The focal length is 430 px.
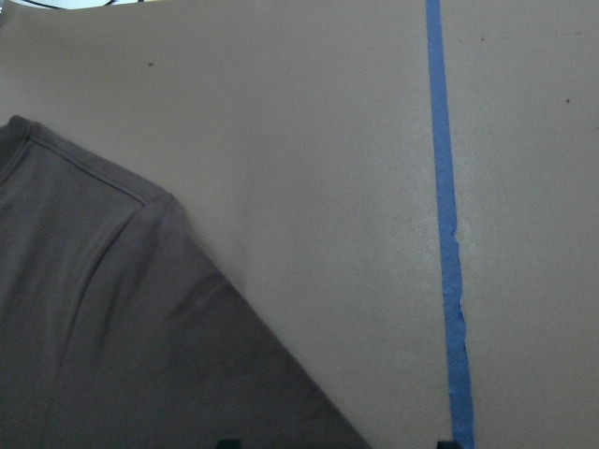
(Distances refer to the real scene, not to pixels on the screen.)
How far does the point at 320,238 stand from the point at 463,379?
10.3 centimetres

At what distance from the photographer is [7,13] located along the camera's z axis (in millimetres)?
393

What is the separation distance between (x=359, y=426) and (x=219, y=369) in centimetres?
7.6

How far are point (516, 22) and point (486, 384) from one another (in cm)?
24.6

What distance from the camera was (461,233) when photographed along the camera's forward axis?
238 millimetres

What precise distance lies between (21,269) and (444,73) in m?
0.30

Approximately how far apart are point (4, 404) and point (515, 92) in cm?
35.1

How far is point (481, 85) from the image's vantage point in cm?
28.2

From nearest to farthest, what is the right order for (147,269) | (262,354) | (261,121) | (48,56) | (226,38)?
(262,354) → (147,269) → (261,121) → (226,38) → (48,56)

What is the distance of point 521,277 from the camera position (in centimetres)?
22.2

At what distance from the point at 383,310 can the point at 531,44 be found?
0.692 feet

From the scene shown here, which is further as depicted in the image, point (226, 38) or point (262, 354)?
point (226, 38)

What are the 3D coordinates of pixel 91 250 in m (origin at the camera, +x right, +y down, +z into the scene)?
(-0.130, 0.017, 0.269)

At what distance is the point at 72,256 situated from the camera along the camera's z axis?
0.27 m

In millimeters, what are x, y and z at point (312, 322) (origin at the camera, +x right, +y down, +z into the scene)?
(6, 52, 228)

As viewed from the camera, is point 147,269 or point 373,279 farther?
point 147,269

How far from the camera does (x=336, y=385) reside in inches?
8.35

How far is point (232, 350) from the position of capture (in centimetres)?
22.8

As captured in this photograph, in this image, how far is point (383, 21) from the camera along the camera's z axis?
0.32 m

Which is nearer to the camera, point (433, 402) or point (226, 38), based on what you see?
point (433, 402)

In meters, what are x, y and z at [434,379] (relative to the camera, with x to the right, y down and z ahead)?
(0.064, 0.075, 0.207)

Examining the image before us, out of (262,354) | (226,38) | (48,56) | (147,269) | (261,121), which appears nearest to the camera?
(262,354)

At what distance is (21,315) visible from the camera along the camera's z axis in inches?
10.10
